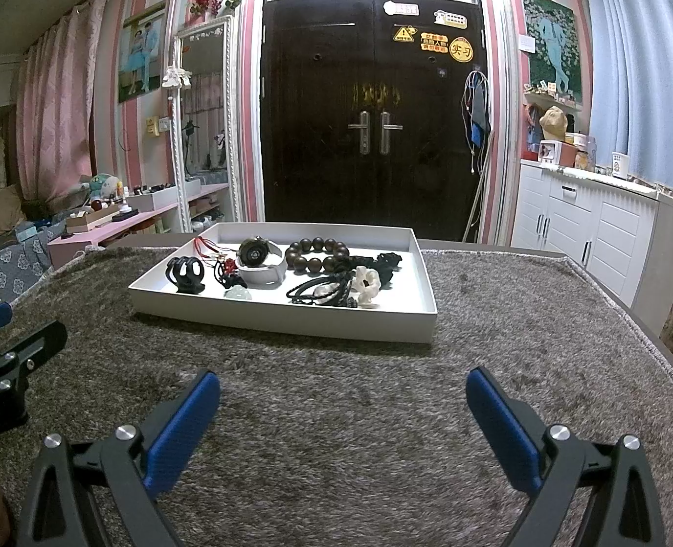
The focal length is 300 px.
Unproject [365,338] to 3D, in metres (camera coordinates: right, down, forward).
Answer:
(0.026, 0.058, 0.263)

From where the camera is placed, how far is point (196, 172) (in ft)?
5.88

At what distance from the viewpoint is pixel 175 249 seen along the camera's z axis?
1.587 feet

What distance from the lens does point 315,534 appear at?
4.37 inches

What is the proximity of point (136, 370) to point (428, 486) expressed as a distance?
0.24 metres

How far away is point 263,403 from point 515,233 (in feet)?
5.57

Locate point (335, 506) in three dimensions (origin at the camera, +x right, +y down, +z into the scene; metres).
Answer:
(-0.001, 0.126, 0.127)

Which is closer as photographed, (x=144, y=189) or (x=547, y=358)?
(x=547, y=358)

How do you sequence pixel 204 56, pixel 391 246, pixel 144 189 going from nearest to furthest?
1. pixel 391 246
2. pixel 204 56
3. pixel 144 189

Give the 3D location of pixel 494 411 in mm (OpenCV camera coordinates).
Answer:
(48, 41, 75)

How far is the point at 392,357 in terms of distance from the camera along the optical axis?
245mm

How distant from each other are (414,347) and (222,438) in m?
0.17

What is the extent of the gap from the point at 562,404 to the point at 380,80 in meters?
1.90

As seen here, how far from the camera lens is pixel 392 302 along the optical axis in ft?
1.06

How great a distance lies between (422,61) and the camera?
4.846 ft

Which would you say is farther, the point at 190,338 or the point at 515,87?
the point at 515,87

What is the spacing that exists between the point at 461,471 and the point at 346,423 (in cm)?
8.3

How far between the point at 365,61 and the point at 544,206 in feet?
4.36

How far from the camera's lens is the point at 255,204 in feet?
6.05

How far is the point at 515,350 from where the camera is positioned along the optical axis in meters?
0.24

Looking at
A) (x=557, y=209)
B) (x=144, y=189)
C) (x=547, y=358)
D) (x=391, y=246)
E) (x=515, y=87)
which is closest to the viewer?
(x=547, y=358)

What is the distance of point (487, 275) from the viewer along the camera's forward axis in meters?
0.39

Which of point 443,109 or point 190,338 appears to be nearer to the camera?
point 190,338
